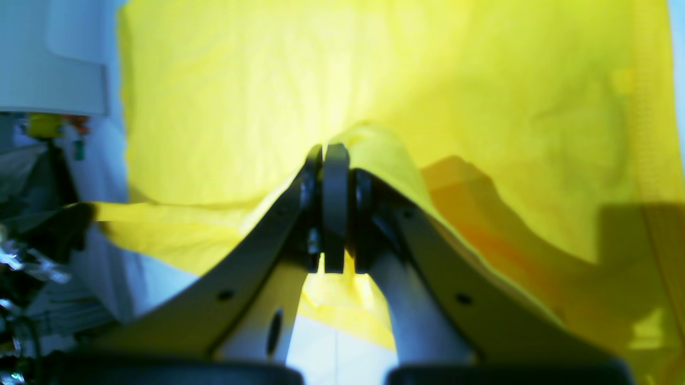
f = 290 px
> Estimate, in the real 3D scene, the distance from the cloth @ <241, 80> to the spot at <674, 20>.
319 mm
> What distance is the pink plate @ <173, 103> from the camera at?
This image doesn't seem to have a pink plate in it.
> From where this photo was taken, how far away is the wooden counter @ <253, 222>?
No wooden counter in view, so I can't say.
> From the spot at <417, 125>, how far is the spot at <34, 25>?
708 mm
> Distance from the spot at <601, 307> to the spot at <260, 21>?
341 mm
